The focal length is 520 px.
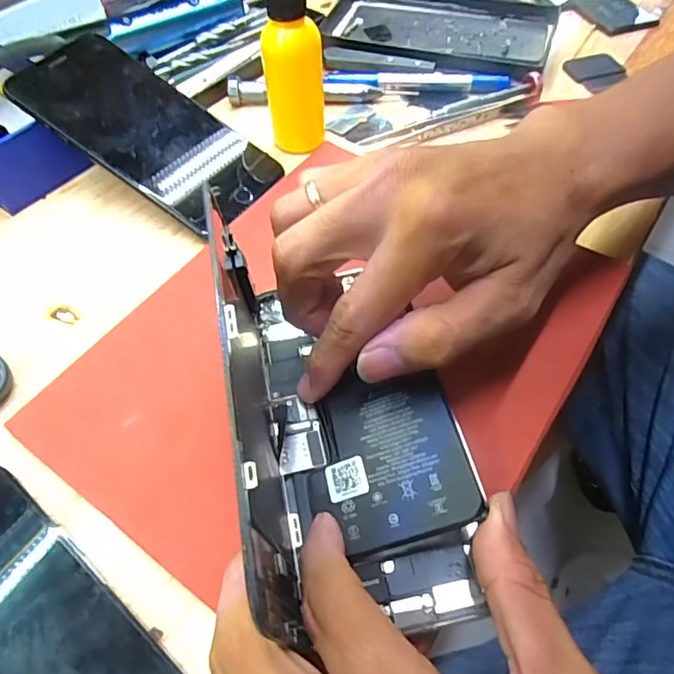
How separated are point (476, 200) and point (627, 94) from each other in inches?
4.27

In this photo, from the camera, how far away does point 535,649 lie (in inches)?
5.61

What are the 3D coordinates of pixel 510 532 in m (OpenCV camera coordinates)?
(0.056, 0.064, 0.170)

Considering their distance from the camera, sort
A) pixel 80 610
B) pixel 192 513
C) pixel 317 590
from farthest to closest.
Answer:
pixel 192 513 → pixel 80 610 → pixel 317 590

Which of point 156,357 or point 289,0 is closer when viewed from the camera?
point 156,357

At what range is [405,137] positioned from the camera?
35.2cm

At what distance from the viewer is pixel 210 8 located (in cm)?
40.7

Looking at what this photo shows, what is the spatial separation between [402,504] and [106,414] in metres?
0.136

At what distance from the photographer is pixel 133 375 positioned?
0.242 meters

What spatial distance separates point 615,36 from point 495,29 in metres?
0.092

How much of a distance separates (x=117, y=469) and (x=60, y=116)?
209mm

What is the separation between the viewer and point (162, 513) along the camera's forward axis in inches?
8.03

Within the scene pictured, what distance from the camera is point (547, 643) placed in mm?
144

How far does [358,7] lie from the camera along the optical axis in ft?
1.496

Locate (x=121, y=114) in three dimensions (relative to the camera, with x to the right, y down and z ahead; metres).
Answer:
(-0.128, -0.131, 0.312)

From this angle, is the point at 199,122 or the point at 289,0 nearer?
the point at 289,0

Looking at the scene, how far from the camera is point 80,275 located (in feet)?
0.953

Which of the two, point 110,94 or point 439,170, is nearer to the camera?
point 439,170

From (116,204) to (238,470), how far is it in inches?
9.85

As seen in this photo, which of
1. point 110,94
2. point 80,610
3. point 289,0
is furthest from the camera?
point 110,94

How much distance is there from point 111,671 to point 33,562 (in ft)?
0.164

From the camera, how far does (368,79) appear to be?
0.383m

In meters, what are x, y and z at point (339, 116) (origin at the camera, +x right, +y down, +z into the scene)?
(0.002, -0.156, 0.380)
